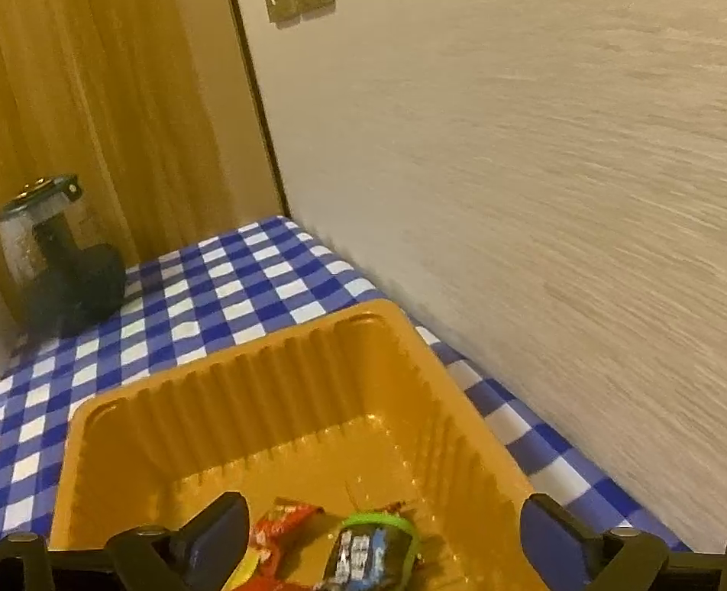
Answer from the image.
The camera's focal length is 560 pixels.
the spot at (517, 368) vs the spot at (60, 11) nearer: spot at (517, 368)
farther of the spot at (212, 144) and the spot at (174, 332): spot at (212, 144)
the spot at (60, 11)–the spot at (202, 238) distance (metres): 0.357
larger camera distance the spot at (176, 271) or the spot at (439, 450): spot at (176, 271)
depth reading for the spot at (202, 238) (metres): 0.733
